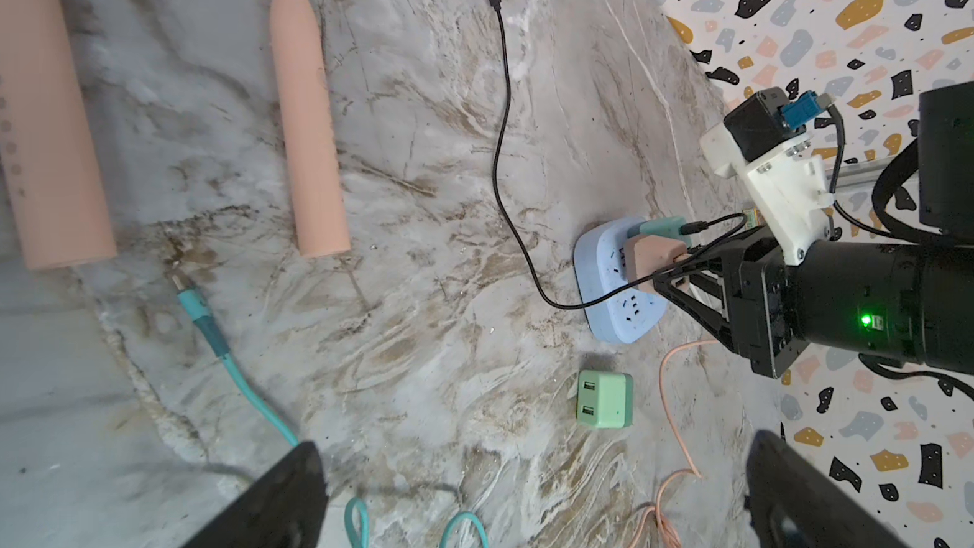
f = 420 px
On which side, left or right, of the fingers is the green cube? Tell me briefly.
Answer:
Right.
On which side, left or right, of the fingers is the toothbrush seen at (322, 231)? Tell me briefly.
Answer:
Left.
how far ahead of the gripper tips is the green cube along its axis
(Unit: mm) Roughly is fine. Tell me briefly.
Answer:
184mm forward.
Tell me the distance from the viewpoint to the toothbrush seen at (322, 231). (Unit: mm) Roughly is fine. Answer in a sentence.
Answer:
I'd estimate 217mm.
